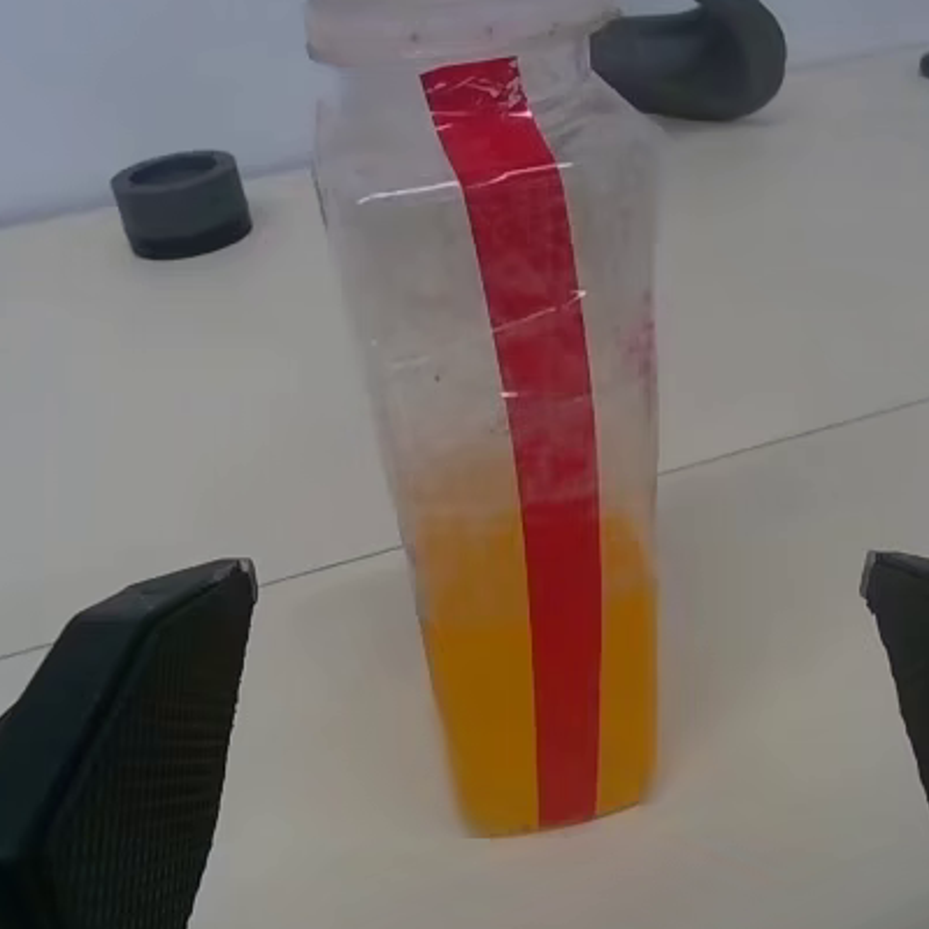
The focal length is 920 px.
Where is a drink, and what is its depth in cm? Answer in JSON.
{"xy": [528, 686], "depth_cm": 15.8}
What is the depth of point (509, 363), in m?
0.126
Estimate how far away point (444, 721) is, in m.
0.166
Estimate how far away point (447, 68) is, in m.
0.117
